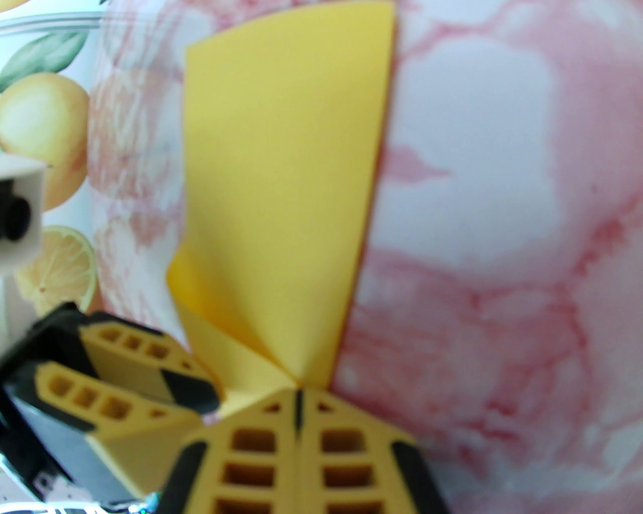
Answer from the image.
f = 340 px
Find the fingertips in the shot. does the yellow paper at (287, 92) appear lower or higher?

higher

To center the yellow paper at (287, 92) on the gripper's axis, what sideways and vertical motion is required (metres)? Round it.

left by 0.01 / up by 0.08

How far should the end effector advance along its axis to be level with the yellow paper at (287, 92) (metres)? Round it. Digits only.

0.03

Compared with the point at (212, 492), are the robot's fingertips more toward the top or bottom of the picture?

top

